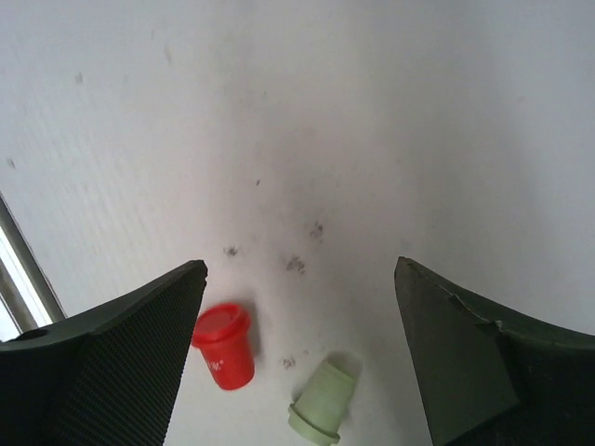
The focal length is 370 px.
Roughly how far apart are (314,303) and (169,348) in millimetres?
136

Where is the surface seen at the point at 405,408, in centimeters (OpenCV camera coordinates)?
(7.5, 13.1, 25.9)

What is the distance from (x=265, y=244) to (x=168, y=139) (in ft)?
0.279

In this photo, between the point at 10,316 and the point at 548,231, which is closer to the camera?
the point at 10,316

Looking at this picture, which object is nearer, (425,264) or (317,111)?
(317,111)

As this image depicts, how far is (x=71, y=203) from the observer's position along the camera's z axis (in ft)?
0.682

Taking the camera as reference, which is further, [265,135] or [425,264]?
[425,264]

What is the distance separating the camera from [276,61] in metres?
0.222

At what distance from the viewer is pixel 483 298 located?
98 millimetres

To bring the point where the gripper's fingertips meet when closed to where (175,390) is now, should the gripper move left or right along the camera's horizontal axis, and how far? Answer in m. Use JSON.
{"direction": "left", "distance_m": 0.035}

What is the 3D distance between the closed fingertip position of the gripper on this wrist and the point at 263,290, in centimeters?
8.7

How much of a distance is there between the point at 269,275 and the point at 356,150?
9.7cm

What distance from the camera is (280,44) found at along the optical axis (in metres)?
0.222

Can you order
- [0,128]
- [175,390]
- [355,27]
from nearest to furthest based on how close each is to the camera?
[175,390], [0,128], [355,27]

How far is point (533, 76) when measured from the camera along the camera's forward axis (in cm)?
25.5

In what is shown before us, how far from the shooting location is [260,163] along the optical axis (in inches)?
8.85

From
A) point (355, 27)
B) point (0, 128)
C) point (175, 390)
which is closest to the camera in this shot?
point (175, 390)

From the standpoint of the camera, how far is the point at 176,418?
22.8 centimetres

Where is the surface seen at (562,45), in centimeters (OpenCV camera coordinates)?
(18.7, -12.9, 25.7)

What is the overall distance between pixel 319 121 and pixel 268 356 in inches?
6.05

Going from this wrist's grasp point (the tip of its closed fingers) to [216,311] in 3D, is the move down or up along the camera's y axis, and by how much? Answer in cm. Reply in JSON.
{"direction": "down", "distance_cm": 3.3}

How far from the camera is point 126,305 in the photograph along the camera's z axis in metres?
0.095

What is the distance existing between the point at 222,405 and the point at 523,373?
212 millimetres

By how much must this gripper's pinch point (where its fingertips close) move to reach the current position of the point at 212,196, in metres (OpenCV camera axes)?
(-0.047, -0.035, 0.072)

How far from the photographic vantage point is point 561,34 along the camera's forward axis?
0.842 ft

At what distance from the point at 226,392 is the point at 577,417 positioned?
0.214 m

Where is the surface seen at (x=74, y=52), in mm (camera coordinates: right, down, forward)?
(-126, -97, 202)
